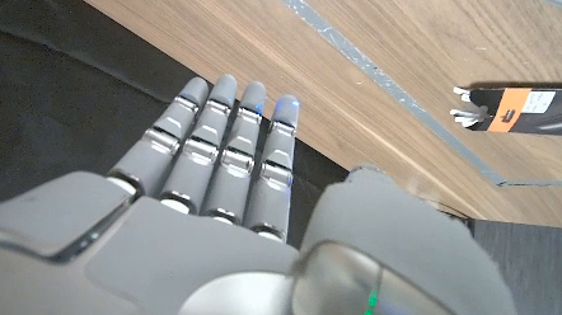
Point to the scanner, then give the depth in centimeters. Not in the image.
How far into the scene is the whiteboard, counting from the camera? Not visible.
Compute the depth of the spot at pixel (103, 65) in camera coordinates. 41.3 cm.
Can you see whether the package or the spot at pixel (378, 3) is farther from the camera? The package.
